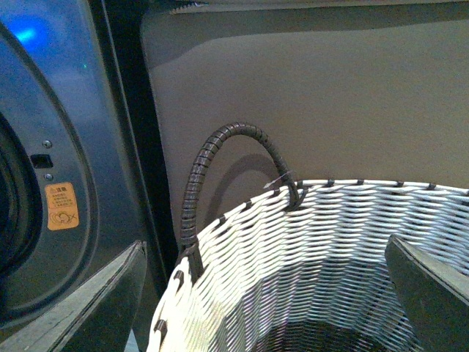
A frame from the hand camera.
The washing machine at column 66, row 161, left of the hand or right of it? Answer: left
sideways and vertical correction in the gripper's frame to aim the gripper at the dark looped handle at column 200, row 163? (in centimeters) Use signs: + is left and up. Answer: [3.4, -2.7]
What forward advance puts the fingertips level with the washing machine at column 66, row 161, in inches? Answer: 7.3
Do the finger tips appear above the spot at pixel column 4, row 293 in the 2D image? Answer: yes
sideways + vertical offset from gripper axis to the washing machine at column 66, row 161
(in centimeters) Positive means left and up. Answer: [17.8, -6.1]
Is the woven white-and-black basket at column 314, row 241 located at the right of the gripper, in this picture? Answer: yes
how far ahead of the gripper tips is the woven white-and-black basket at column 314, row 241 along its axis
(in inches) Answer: 7.4
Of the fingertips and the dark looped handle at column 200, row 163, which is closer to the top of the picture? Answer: the dark looped handle at column 200, row 163
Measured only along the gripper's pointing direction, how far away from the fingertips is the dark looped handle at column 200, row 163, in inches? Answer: 4.6
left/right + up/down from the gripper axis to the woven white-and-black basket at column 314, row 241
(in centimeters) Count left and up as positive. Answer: [-8.7, -16.9]
